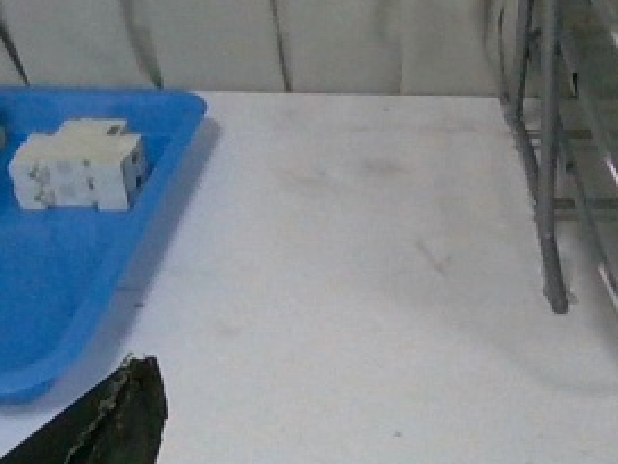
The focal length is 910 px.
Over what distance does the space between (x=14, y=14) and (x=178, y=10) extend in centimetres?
12.6

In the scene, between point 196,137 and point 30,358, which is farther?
point 196,137

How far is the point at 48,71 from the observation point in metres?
0.743

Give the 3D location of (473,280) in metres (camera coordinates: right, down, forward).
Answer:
(0.099, 0.029, 0.537)

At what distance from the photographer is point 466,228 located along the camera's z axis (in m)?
0.585

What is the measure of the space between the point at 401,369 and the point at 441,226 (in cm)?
14.0

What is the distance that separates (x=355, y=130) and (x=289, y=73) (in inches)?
2.95

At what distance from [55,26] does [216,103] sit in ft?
0.453

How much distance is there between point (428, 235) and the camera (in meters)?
0.581

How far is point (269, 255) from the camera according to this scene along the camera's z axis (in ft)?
1.890

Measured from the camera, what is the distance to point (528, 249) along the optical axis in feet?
1.839

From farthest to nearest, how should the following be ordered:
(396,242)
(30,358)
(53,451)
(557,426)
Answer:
1. (396,242)
2. (30,358)
3. (557,426)
4. (53,451)

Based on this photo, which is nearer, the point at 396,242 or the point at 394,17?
the point at 396,242

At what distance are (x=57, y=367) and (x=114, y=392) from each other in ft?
1.143

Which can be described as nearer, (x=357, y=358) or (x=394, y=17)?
(x=357, y=358)

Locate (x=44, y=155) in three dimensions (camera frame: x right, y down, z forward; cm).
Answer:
(-16.5, -4.9, 59.7)

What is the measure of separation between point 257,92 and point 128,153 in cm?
18.3

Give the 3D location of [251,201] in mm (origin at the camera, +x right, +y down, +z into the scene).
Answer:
(-38, -22, 635)

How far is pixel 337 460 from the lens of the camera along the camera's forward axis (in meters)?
0.431

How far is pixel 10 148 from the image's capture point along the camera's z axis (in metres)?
0.685

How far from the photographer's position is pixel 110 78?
0.737 metres

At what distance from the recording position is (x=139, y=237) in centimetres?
54.8

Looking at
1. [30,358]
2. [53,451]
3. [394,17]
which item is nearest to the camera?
[53,451]
